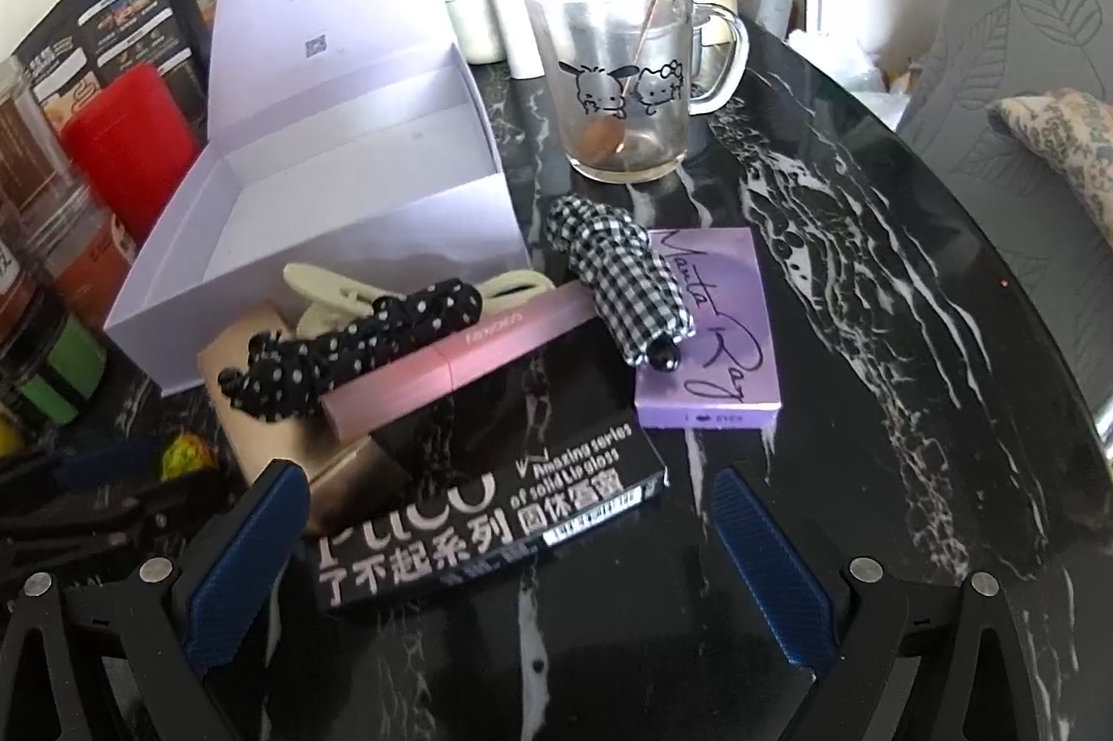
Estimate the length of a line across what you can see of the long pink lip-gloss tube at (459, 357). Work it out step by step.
Actual size ≈ 1.7 cm
Edge pixels: (449, 336), (471, 382)
Size in pixels = √((471 - 449)² + (382 - 336)²) = 51 px
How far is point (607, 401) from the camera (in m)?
0.176
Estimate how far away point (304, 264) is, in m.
0.188
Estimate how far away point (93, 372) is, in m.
0.246
